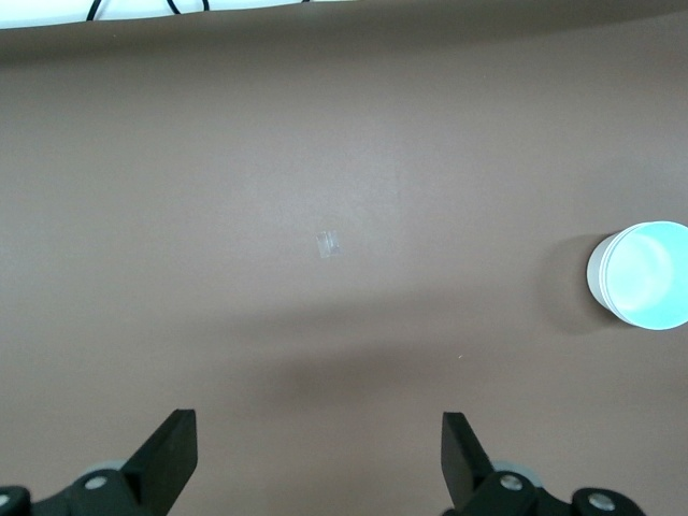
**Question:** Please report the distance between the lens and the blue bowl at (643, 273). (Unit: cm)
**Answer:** 49.3 cm

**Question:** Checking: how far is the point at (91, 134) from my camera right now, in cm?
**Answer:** 48.1 cm

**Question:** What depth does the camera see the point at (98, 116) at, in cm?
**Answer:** 47.9 cm

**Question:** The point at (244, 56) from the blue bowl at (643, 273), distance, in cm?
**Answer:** 53.5 cm

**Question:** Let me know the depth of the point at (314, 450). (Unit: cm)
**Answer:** 51.7 cm

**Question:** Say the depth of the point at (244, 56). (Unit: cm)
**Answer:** 47.8 cm

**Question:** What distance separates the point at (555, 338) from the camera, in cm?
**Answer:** 51.2 cm

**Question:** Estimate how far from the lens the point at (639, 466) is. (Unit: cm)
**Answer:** 52.7 cm

